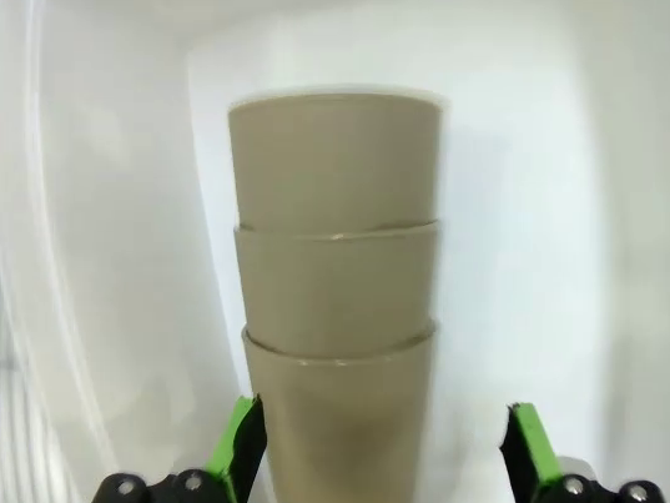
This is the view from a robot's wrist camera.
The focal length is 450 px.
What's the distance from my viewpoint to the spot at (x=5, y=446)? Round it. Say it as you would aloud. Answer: thirty-one centimetres
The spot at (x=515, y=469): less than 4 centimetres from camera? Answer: nope
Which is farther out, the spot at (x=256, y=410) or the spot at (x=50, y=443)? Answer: the spot at (x=50, y=443)
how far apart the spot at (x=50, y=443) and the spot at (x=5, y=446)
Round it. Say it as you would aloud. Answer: six centimetres
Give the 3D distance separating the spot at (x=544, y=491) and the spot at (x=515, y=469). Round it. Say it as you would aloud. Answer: two centimetres
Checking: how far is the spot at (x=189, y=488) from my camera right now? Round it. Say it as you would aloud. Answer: nine centimetres
